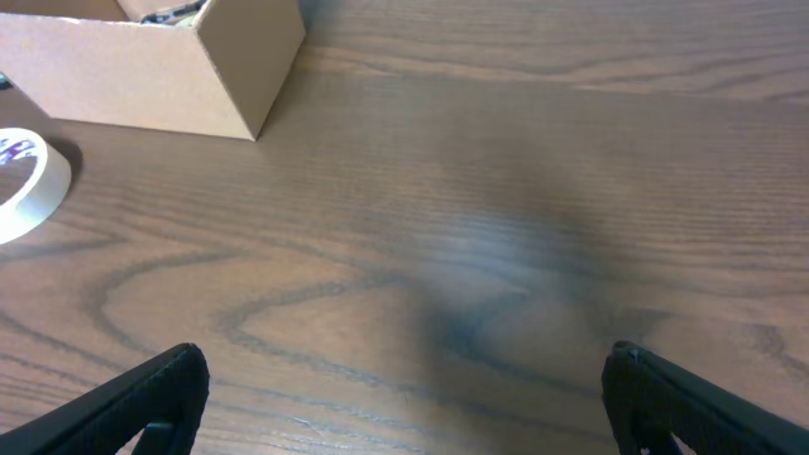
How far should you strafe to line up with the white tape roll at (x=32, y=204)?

26.2 cm left

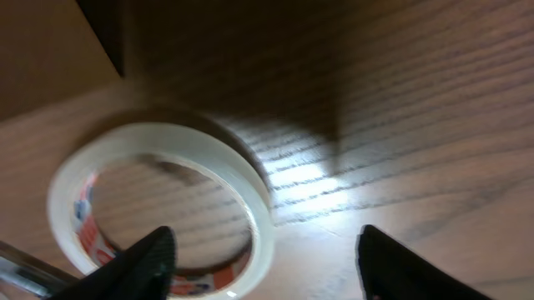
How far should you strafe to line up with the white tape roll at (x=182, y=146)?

3.2 cm left

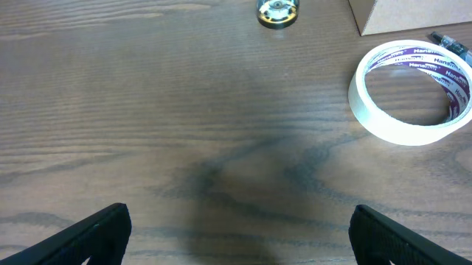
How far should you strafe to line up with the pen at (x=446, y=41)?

19.5 cm right

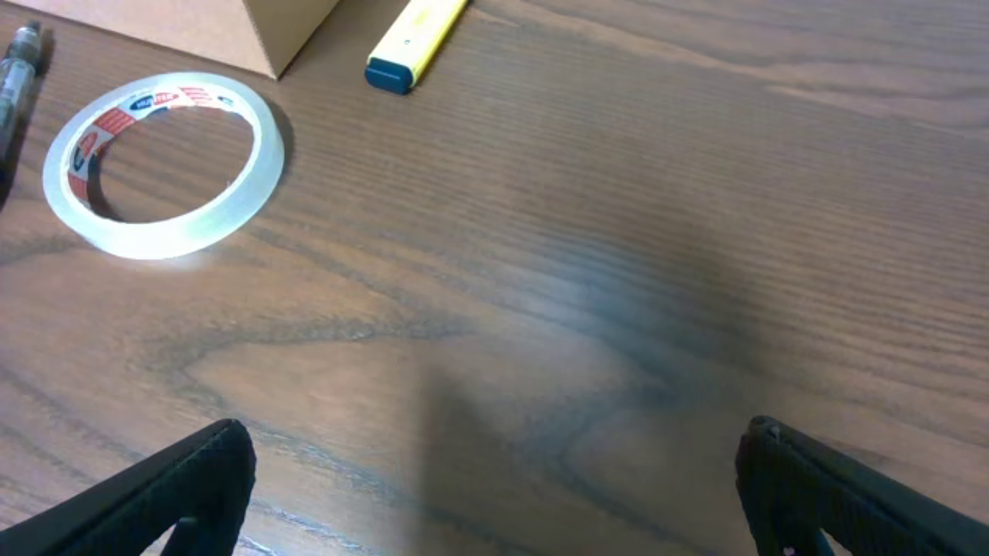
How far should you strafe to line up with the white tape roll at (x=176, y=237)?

12.6 cm left

